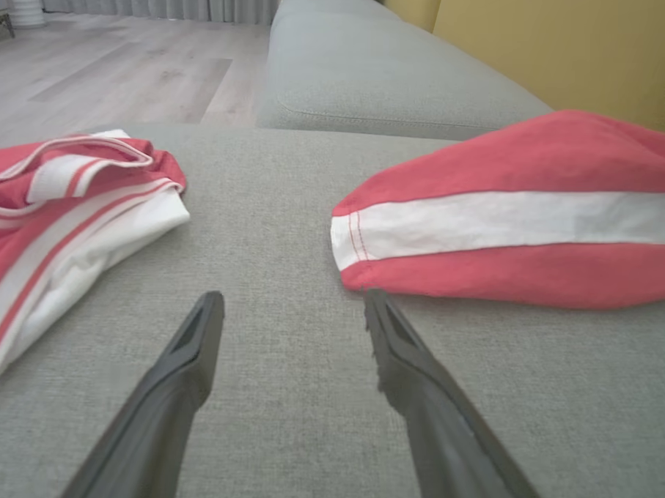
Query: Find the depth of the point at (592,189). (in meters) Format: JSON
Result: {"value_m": 0.226}
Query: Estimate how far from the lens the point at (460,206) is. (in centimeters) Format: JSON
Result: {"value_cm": 21.4}
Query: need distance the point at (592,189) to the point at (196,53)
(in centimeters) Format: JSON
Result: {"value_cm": 253.2}
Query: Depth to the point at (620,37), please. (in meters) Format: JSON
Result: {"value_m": 0.653}
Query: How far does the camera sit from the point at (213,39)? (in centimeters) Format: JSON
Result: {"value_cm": 259.1}
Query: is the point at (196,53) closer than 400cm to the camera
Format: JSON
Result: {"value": true}
